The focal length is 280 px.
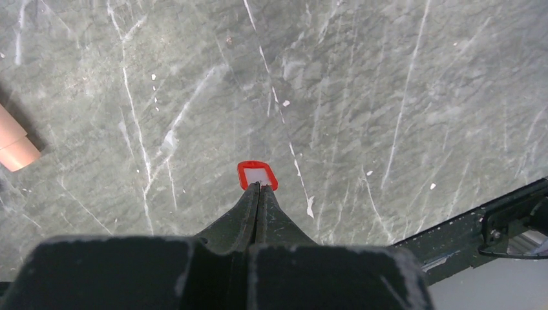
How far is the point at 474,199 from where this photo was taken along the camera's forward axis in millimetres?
411

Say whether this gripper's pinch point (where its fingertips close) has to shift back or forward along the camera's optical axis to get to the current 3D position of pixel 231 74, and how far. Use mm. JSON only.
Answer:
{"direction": "forward", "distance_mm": 116}

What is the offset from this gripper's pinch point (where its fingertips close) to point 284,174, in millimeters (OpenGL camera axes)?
(19, -2, -171)

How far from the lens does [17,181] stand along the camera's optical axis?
0.257 metres

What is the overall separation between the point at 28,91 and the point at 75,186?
94 millimetres

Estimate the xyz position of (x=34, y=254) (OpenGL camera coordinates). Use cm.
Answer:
(-2.9, -1.2, -3.4)

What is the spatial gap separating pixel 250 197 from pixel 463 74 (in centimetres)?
33.3

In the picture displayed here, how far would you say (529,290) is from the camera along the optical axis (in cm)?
54.1

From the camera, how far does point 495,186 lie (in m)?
0.412

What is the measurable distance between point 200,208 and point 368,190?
0.683 feet

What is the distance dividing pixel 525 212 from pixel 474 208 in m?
0.088

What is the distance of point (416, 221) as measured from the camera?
40.1 cm

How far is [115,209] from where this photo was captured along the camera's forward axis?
28.9 cm

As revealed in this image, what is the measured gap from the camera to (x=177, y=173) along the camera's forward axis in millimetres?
290

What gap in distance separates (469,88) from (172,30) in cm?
33.9

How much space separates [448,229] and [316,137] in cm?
28.0

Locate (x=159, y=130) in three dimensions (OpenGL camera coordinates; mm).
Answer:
(-110, 26, -270)

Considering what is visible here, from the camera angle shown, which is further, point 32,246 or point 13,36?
point 32,246

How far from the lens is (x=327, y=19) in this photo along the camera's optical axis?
0.266 m

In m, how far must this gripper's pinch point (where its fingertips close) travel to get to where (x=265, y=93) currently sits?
0.153

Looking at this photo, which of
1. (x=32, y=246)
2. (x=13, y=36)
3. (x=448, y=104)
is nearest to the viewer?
(x=13, y=36)

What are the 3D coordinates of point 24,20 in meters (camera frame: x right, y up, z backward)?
(-0.193, 0.105, -0.215)

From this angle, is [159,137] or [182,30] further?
[159,137]

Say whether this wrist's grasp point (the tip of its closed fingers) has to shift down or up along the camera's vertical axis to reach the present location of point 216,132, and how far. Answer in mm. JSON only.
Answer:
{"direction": "up", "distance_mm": 42}

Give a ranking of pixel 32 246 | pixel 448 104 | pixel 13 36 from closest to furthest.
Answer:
pixel 13 36 → pixel 32 246 → pixel 448 104

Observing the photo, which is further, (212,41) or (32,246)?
(32,246)

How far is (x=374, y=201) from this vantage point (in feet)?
1.205
